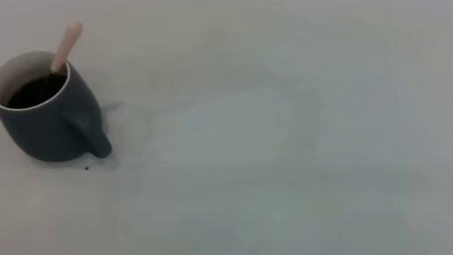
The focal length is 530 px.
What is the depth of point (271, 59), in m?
0.575
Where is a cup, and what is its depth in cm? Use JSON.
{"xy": [49, 124], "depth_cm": 47.0}
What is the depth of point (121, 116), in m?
0.542
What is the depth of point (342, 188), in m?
0.495
